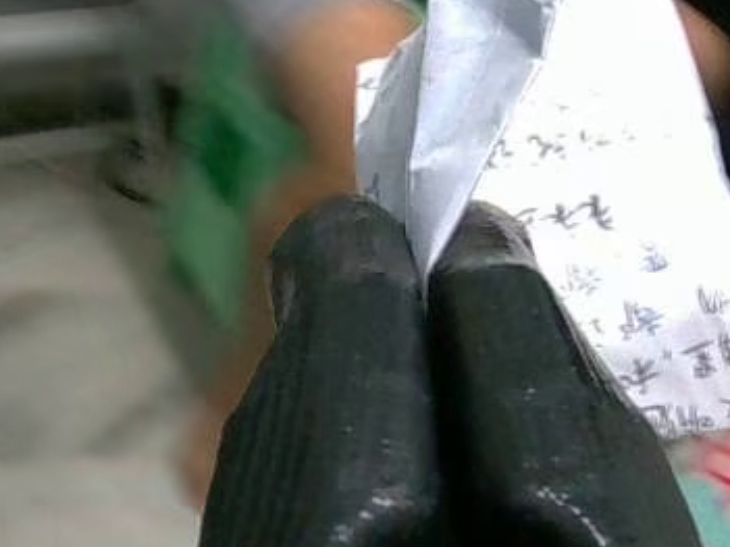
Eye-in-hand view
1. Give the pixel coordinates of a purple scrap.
Purple scrap not visible.
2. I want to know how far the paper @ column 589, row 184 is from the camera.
12.0 centimeters.
